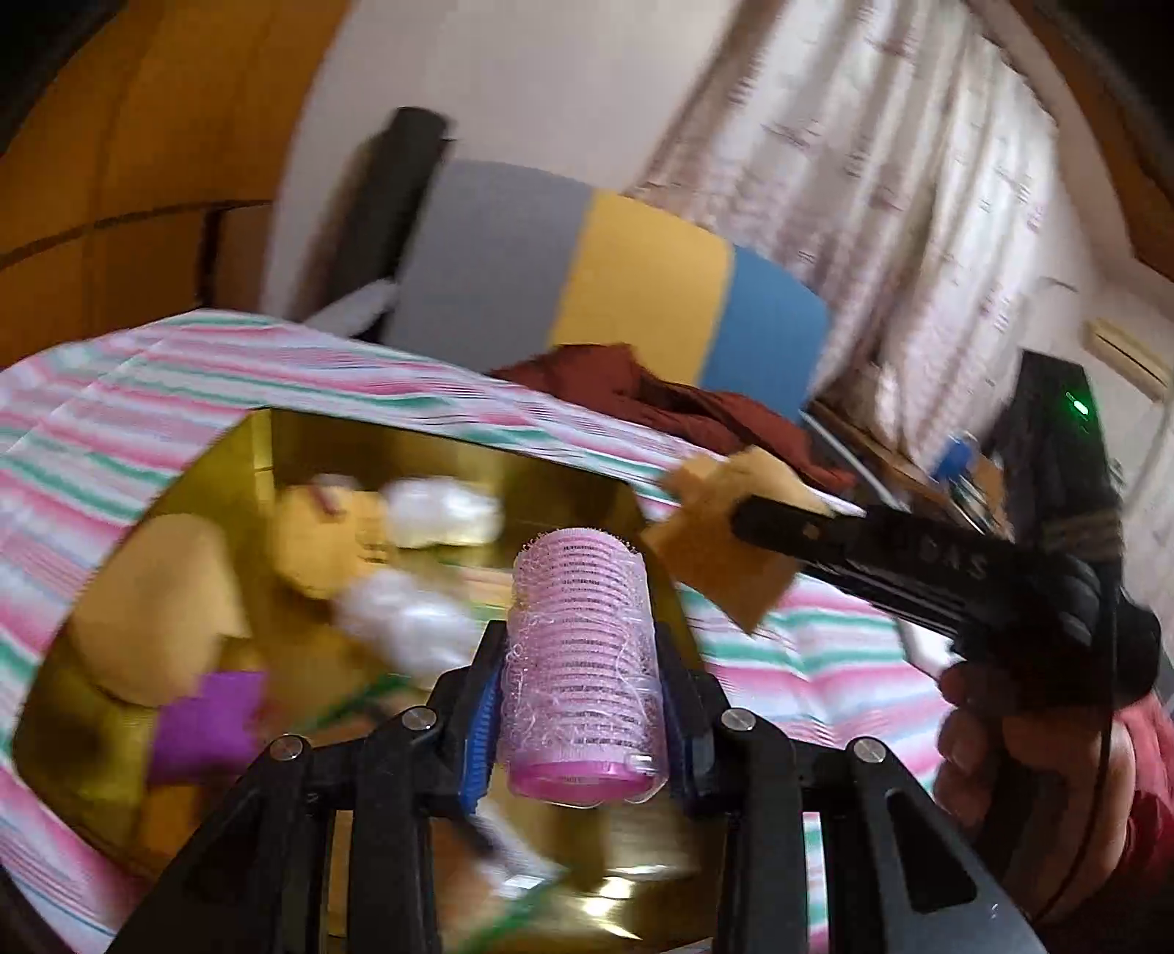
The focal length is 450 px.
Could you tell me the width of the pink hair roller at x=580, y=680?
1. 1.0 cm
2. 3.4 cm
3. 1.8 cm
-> 2. 3.4 cm
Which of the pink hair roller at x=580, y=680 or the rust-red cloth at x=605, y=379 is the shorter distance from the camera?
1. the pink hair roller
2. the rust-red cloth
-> 1. the pink hair roller
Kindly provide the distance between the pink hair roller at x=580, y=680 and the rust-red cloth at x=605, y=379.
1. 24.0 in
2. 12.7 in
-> 1. 24.0 in
